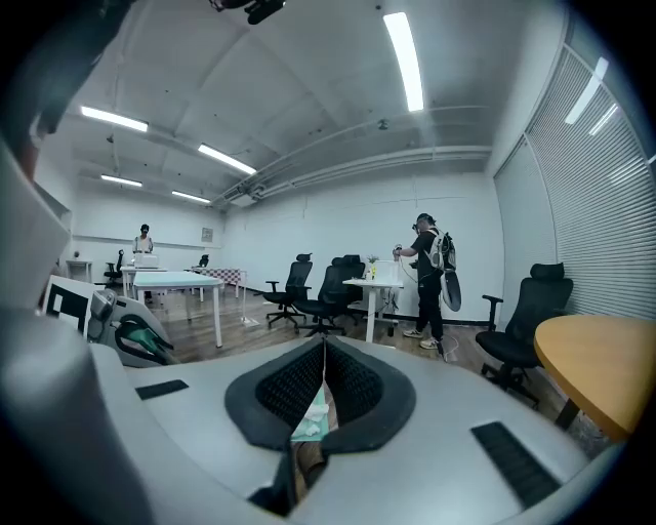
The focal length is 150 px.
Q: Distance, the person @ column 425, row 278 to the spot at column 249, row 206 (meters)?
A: 5.33
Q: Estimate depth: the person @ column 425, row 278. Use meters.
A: 1.55
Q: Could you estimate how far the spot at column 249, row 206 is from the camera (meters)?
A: 4.78
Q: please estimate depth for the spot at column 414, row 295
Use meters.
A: 2.36
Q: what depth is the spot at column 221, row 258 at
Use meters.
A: 5.46
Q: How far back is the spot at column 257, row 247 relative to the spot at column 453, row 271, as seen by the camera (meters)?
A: 2.88
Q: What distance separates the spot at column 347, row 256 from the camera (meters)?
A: 2.84
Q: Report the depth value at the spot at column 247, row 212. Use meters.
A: 4.81
